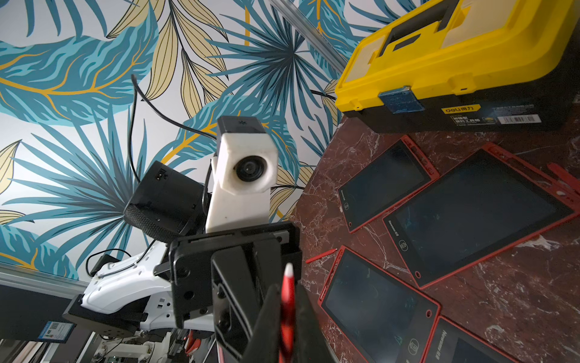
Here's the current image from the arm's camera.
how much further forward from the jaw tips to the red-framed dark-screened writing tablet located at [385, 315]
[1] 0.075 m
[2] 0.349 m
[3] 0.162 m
[3]
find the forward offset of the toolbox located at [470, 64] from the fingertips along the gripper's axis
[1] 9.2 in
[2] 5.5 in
[1]
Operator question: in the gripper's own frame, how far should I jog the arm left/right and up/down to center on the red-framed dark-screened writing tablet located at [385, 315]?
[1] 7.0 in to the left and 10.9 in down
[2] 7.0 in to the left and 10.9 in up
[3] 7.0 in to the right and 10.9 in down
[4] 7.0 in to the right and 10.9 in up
[3]
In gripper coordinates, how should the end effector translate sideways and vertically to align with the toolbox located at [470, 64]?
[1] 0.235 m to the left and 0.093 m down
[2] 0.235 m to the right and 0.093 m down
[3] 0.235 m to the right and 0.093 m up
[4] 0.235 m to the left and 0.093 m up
[3]
